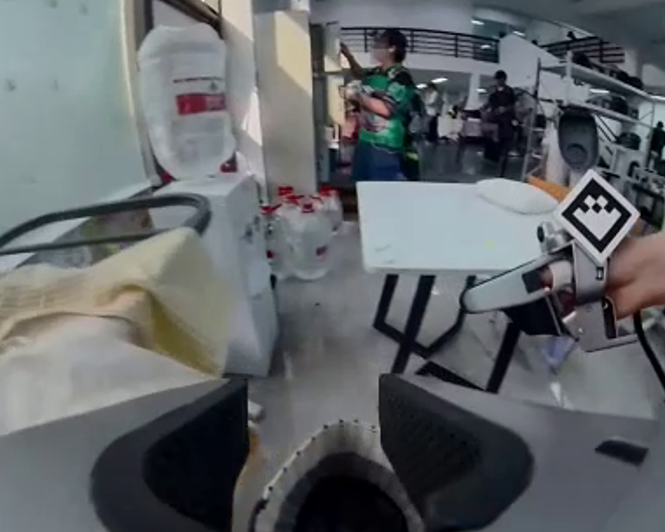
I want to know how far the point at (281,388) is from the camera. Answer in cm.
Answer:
106.7
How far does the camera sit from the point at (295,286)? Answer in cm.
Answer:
169.2
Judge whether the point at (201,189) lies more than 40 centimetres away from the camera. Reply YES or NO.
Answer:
YES
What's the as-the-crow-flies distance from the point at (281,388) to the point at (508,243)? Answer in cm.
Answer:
99.5
